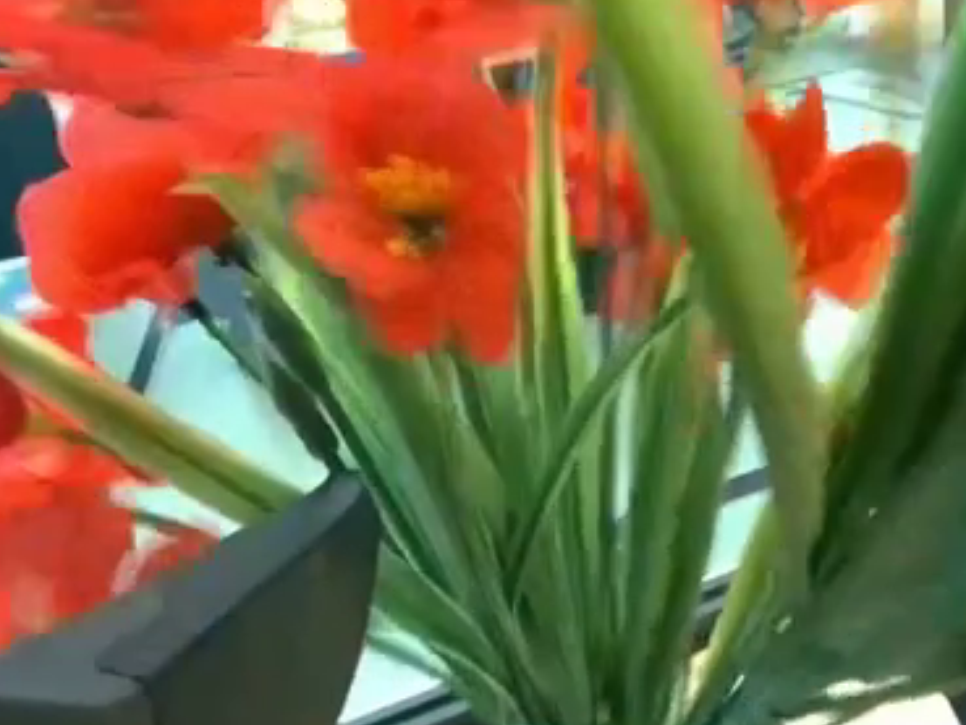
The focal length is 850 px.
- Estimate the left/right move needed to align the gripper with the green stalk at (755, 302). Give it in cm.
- Right: 0.8 centimetres.
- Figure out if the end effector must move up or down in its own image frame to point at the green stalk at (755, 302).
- Up.
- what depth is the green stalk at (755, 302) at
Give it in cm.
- 8.1 centimetres.
